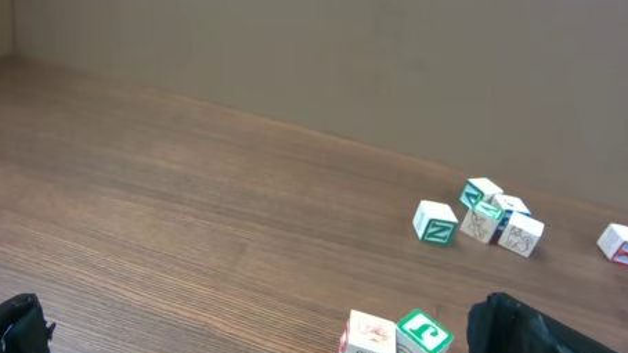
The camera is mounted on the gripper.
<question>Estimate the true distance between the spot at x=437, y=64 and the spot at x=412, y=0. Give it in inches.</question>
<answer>3.3 inches</answer>
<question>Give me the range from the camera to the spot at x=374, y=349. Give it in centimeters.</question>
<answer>29.1 centimeters</answer>
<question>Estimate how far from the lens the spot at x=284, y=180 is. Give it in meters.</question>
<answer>0.498 meters</answer>
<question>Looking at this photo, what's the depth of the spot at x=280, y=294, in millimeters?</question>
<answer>350 millimeters</answer>
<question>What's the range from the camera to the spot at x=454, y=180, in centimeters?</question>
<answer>58.8 centimeters</answer>
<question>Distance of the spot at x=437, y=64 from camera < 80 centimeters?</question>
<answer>Yes</answer>
